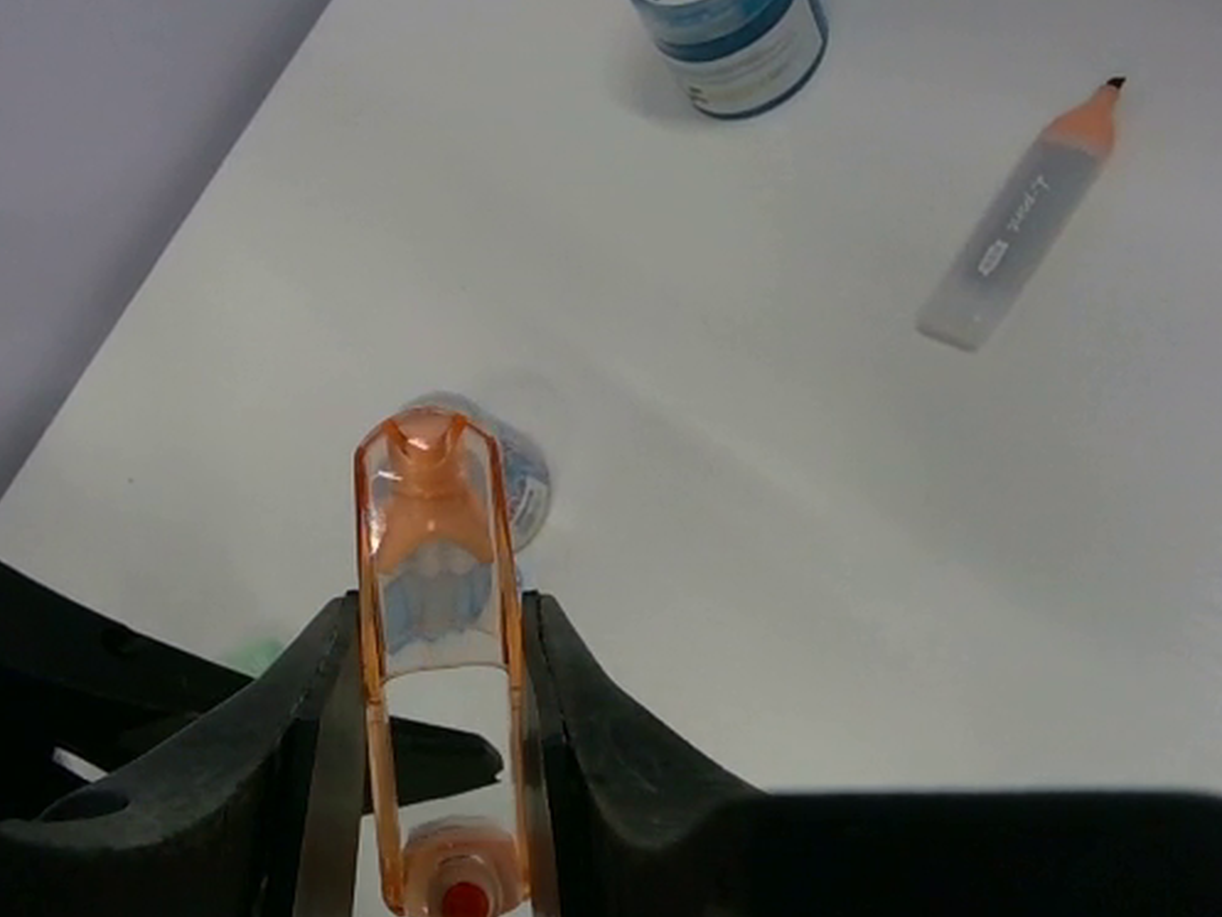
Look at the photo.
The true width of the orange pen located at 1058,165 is 2.3cm.
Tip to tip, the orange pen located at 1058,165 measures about 10.3cm.
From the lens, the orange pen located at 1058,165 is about 32.3cm away.
